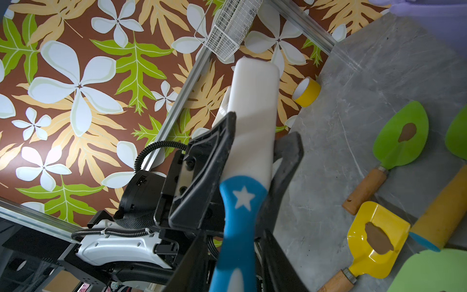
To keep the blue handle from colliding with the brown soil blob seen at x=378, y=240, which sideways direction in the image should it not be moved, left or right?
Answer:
Right.
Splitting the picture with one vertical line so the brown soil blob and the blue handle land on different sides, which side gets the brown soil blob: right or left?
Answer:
Right.
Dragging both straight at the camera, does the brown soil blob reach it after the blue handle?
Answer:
Yes.
